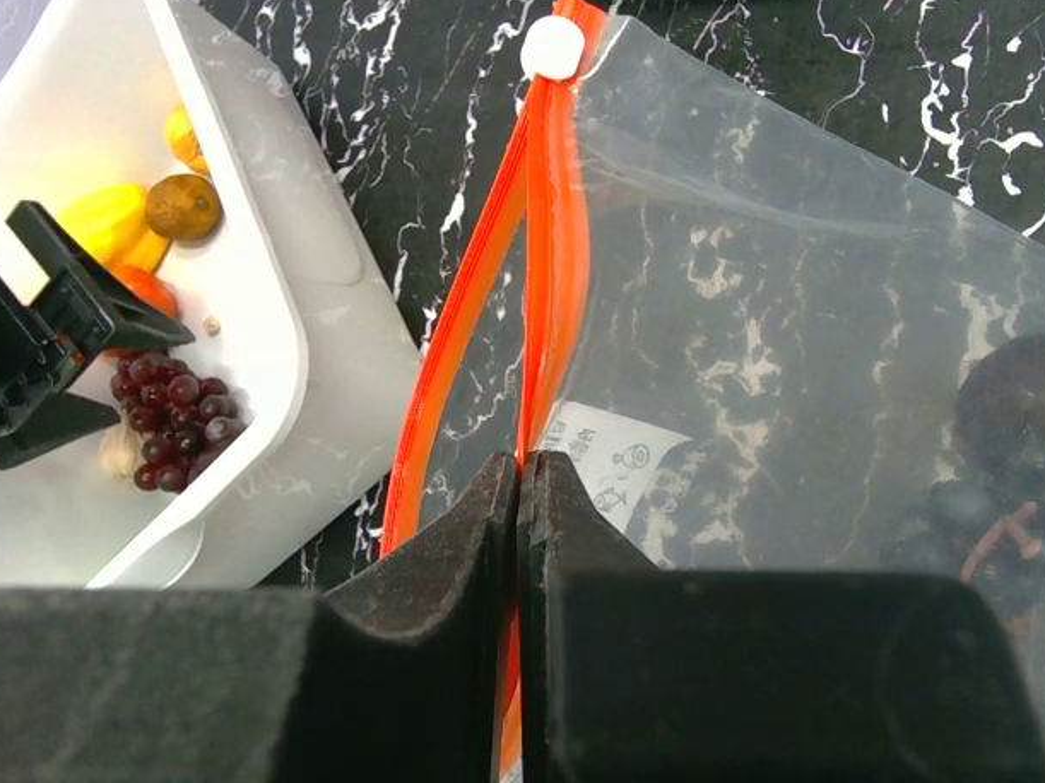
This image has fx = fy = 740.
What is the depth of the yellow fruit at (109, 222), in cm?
62.0
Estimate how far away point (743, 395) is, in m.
0.397
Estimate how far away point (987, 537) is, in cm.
31.7
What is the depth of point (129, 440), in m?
0.541
